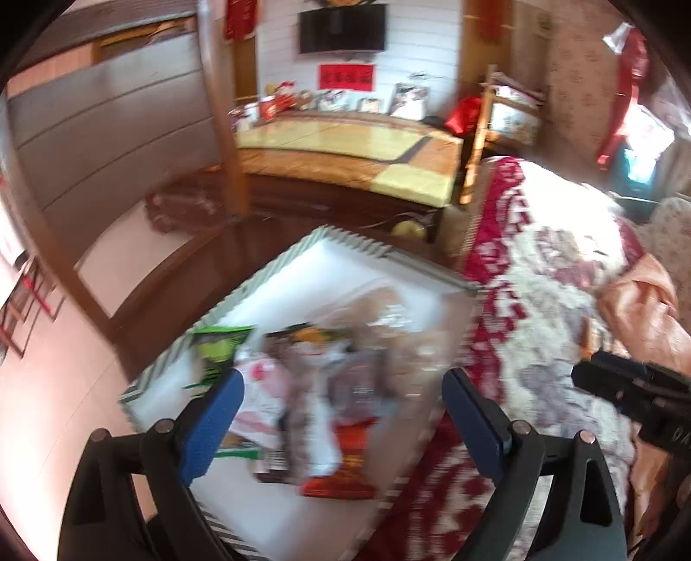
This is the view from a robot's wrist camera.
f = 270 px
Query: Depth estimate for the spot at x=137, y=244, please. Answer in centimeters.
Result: 114.6 cm
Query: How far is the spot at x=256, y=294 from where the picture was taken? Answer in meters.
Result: 0.286 m
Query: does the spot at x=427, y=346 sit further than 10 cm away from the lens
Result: Yes
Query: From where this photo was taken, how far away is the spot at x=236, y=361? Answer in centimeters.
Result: 20.4 cm
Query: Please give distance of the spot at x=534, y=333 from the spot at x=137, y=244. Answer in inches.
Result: 66.4 in
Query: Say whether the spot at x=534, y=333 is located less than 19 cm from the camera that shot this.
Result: No
